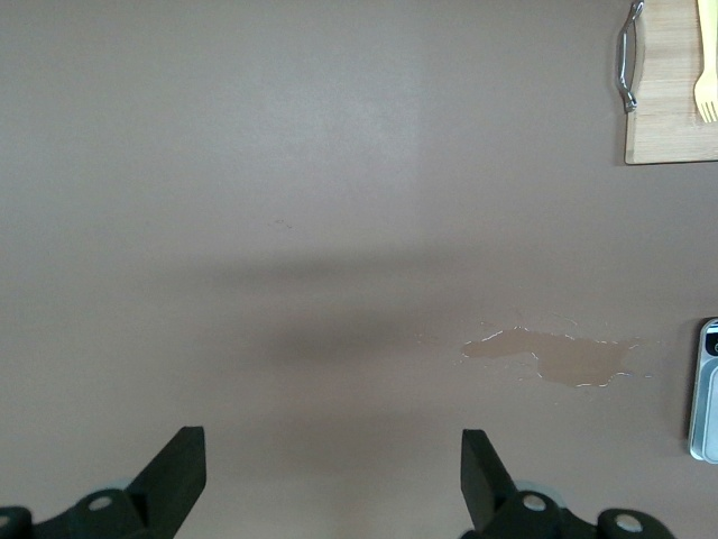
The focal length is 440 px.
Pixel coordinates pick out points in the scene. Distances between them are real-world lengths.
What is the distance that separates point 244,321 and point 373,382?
0.586 ft

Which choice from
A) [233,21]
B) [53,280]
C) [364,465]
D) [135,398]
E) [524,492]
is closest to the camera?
[524,492]

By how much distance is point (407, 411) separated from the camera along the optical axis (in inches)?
22.31

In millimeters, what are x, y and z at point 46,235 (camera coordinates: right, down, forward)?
(-360, -45, 491)

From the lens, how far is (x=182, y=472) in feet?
0.430

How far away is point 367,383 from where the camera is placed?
555 mm

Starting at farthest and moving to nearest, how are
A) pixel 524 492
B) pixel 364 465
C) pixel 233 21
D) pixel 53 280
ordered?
pixel 364 465 → pixel 53 280 → pixel 233 21 → pixel 524 492

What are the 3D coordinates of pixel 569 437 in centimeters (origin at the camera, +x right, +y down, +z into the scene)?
(28.3, 22.3, 59.1)

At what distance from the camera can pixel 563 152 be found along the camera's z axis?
0.511 m

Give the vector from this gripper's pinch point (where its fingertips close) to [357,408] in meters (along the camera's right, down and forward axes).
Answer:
(0.004, 0.110, 0.396)

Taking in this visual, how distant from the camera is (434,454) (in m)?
0.582

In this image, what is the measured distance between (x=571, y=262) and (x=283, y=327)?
14.43 inches

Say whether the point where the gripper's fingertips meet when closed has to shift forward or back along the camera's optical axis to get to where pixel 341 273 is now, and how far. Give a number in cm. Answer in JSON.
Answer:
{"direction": "forward", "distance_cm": 35.9}

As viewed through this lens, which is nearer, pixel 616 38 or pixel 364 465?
pixel 616 38

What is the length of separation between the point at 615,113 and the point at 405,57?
0.256 meters

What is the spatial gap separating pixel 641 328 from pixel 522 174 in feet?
0.863

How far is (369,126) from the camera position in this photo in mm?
491

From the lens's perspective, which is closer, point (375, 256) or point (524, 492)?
point (524, 492)

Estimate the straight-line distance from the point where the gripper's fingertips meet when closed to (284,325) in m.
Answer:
0.377

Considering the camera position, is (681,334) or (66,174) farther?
(681,334)

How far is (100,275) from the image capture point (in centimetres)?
50.4

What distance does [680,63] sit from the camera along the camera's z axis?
0.489m

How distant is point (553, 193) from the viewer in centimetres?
52.1

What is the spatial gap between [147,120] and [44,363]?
0.317m

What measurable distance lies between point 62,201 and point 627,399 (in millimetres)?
748

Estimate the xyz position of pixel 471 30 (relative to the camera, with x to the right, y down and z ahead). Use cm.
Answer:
(12.1, -26.9, 47.7)

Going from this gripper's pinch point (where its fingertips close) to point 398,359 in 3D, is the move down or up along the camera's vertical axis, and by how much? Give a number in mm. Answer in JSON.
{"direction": "down", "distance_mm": 46}
